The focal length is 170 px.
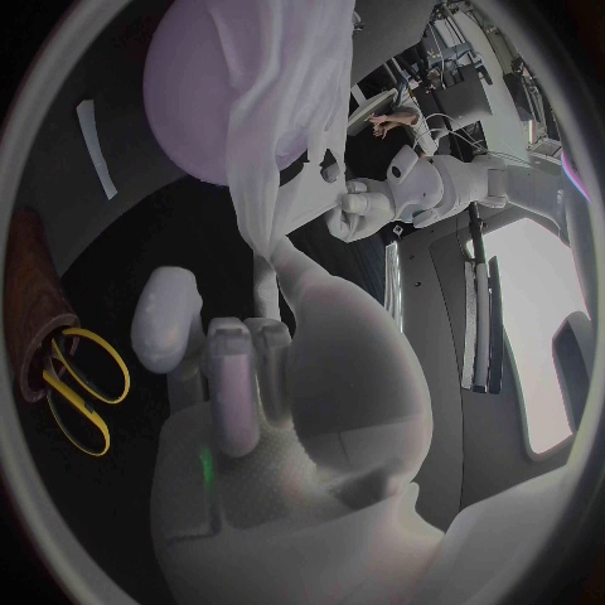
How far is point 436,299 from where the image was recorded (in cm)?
145.4

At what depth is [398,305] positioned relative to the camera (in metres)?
1.810

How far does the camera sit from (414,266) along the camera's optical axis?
78.88 inches

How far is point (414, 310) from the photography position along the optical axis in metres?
1.612

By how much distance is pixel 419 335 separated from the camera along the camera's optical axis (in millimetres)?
1390

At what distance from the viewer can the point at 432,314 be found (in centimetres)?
139.5

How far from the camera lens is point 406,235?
2554 mm

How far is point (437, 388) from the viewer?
3.224ft

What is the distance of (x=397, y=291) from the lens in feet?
6.456

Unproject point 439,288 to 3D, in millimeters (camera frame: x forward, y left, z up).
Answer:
(1497, -1570, 121)
